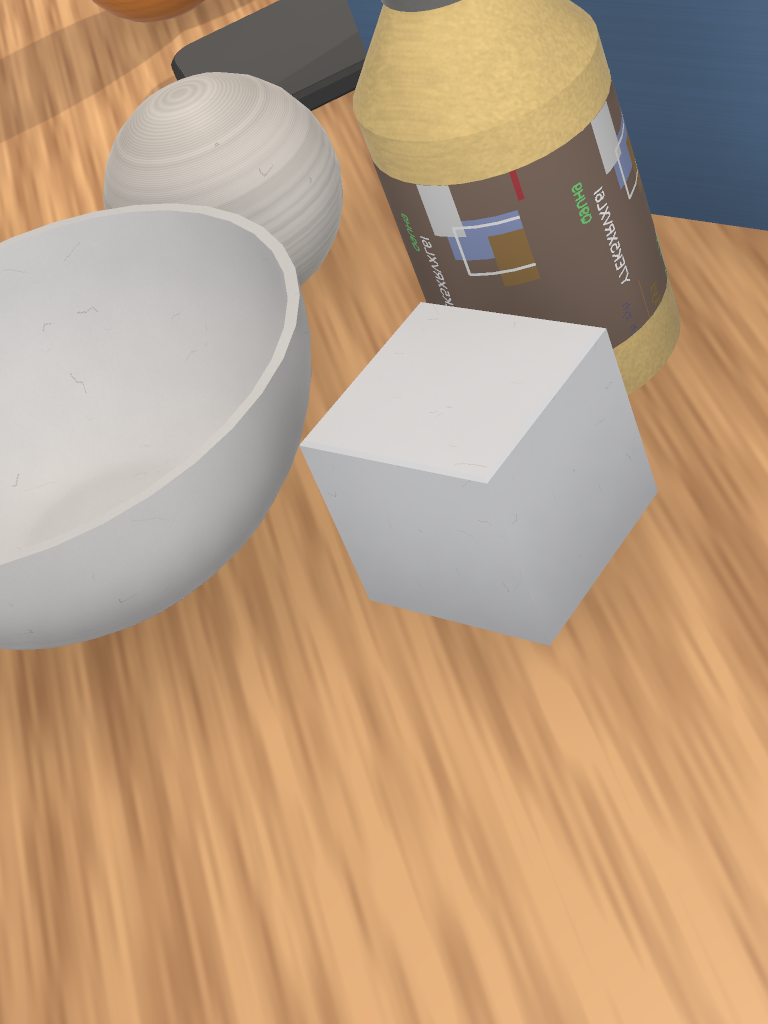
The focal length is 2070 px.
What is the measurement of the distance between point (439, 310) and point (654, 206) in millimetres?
114

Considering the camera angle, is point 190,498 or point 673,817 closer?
point 673,817

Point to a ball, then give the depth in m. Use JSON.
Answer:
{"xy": [233, 160], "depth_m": 0.546}

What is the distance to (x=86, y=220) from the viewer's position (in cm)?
54.4

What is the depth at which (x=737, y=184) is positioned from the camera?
537 mm

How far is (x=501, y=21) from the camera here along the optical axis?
45.7 centimetres

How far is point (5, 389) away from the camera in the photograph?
0.557 meters

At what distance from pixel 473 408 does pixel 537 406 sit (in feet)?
0.048

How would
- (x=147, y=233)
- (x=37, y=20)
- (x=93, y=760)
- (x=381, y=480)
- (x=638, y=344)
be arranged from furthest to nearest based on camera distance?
(x=37, y=20) > (x=147, y=233) > (x=638, y=344) > (x=93, y=760) > (x=381, y=480)

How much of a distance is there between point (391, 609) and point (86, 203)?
24.8cm

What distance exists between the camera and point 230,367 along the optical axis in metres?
0.540

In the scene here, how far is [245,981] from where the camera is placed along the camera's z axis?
1.352 ft

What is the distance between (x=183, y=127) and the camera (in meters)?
0.549

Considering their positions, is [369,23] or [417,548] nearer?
[417,548]

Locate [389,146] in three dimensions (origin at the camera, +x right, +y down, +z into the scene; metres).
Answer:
(0.001, -0.083, 0.470)

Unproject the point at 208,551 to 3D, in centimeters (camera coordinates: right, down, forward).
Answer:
(-4.0, 0.9, 47.0)

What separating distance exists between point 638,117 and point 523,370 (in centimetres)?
12.6

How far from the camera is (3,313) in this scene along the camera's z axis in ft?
1.819
